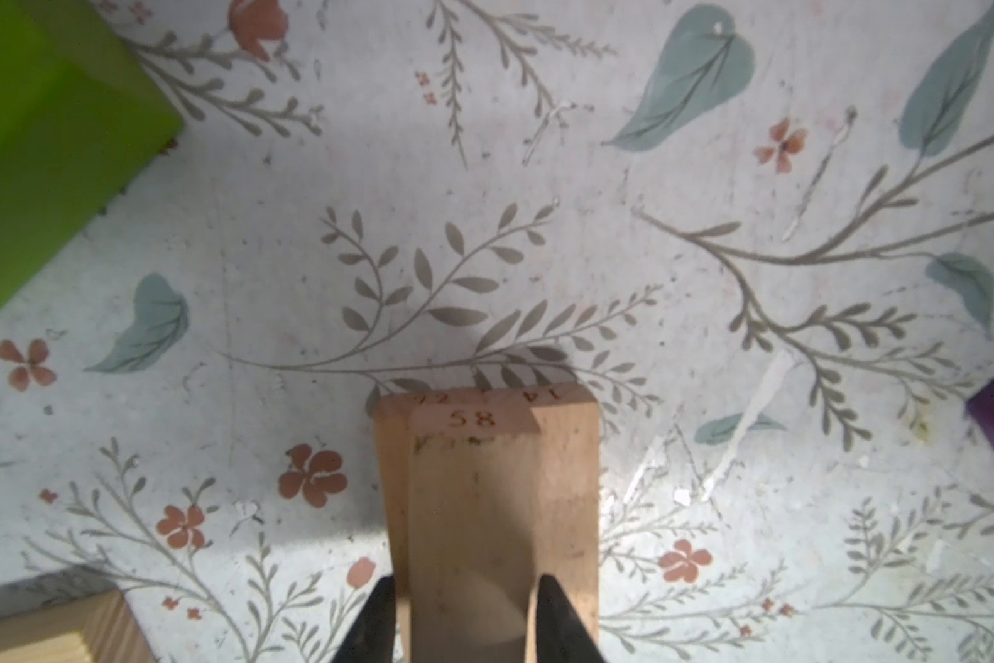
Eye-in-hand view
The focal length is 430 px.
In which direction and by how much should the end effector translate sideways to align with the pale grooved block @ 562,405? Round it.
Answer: Right 2 cm
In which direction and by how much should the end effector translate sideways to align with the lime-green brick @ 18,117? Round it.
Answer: Left 6 cm
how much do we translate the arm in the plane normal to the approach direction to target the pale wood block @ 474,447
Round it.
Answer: Right 0 cm / up 4 cm
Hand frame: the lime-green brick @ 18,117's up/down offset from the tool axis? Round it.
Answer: Up 9 cm
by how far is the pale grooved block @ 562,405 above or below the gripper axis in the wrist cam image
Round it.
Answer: Up 4 cm
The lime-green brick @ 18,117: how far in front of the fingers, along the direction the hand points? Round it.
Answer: 1 cm
